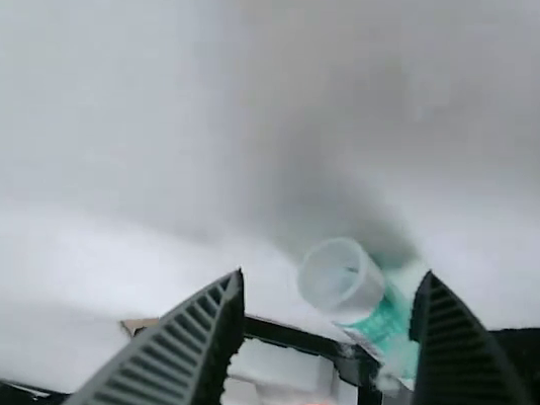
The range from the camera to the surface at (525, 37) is 0.067 metres.
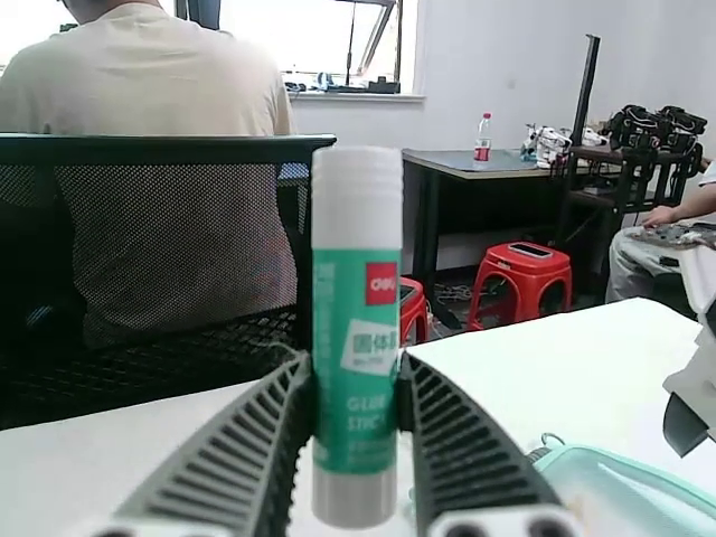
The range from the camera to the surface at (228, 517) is 0.082 metres.
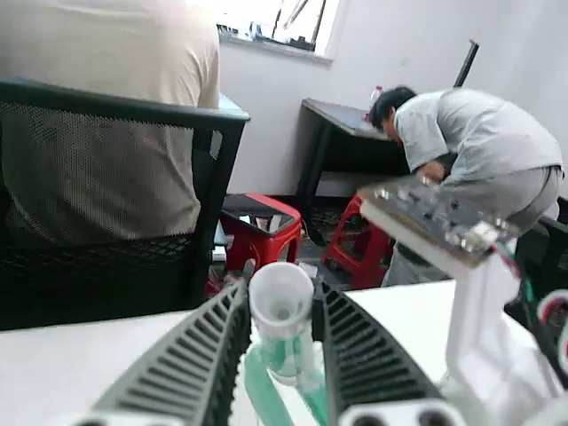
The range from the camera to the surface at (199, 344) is 0.094 metres.
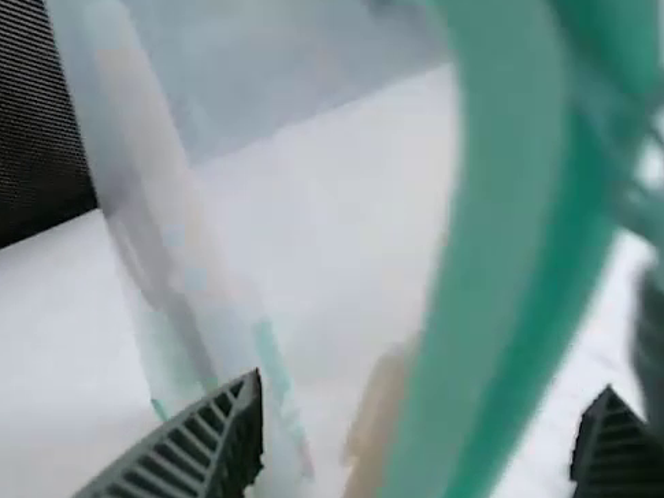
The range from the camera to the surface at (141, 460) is 0.091 metres.
